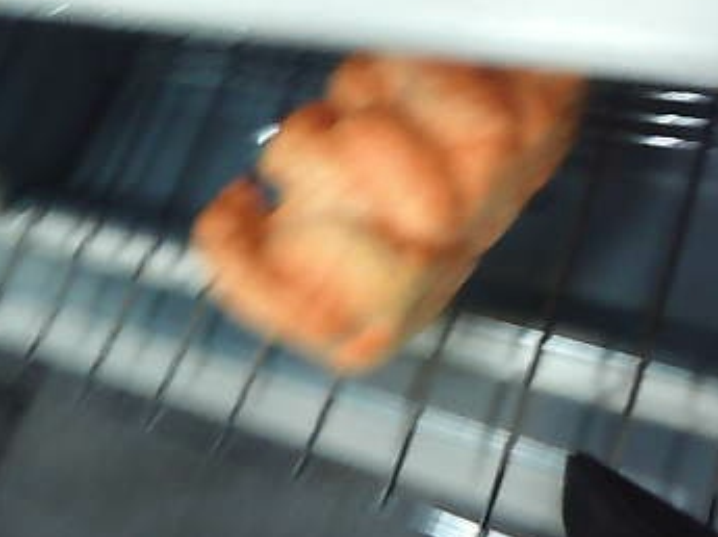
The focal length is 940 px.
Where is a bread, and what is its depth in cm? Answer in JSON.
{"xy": [406, 171], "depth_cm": 20.7}
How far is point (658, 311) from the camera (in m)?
0.274
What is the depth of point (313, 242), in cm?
21.2
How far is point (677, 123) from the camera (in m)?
0.297
